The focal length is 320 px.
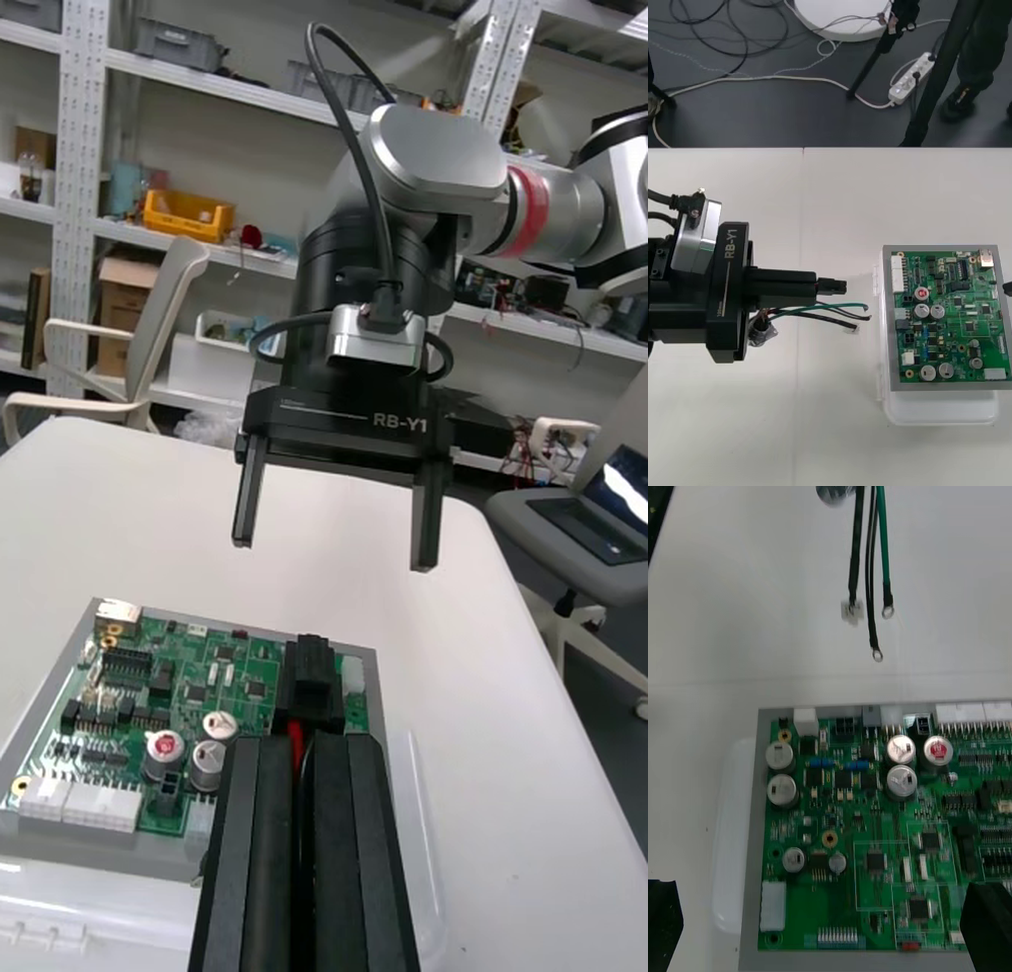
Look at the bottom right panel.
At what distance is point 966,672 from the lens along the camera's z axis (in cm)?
40.1

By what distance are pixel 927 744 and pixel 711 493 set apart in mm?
683

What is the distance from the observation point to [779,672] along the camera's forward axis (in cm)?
41.9

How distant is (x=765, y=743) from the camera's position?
216 millimetres

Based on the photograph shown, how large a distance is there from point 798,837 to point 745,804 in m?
0.062

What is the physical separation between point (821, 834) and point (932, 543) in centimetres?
50.7

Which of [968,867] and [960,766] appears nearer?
[968,867]

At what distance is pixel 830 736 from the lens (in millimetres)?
218

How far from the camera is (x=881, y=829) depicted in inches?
7.61

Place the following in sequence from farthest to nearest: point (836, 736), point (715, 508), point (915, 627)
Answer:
point (715, 508), point (915, 627), point (836, 736)

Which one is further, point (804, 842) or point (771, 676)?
point (771, 676)

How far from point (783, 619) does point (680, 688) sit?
172 mm

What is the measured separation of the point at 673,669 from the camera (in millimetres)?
433

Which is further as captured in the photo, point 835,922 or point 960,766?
point 960,766

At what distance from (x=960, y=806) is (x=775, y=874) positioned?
118 mm

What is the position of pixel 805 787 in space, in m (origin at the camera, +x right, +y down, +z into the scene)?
(-0.016, 0.037, 0.206)

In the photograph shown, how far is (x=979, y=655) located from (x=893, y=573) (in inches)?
7.32

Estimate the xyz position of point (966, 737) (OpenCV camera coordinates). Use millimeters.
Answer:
(90, 6, 212)

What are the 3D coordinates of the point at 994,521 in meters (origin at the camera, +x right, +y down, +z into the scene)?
(0.267, -0.337, 0.526)

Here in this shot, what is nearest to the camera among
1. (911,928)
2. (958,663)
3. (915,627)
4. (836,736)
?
(911,928)

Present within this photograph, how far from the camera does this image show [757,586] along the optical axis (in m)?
0.494

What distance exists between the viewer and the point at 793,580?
1.622 ft

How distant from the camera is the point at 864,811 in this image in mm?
198
